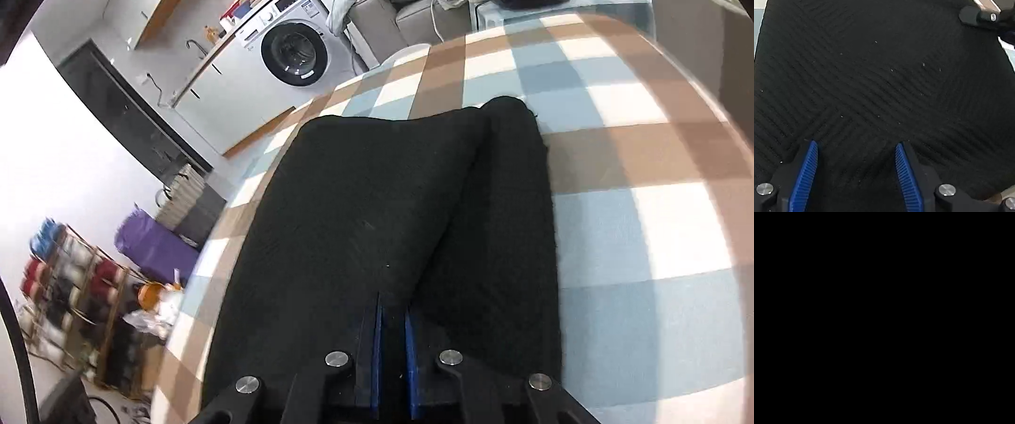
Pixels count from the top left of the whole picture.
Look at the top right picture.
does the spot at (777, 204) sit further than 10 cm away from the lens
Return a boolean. false
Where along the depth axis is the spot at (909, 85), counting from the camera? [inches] 6.6 in
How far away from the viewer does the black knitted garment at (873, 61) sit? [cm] 16.6 cm
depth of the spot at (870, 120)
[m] 0.142 m
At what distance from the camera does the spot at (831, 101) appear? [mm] 137 mm
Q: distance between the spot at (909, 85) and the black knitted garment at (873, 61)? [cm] 3.2 cm
